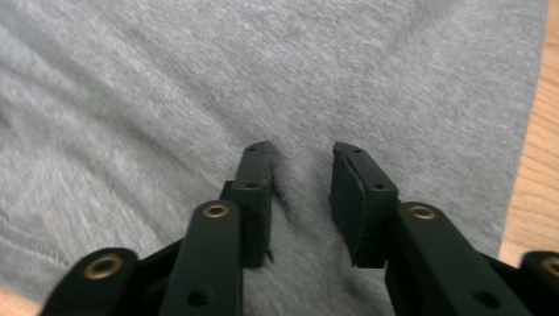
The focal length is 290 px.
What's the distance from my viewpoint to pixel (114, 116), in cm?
11.2cm
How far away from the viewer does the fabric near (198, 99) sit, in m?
0.118m
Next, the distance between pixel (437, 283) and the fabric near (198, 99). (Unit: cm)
10.2cm
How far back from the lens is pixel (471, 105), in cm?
11.5cm
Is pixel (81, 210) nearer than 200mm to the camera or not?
Yes
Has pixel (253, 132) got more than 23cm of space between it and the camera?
No
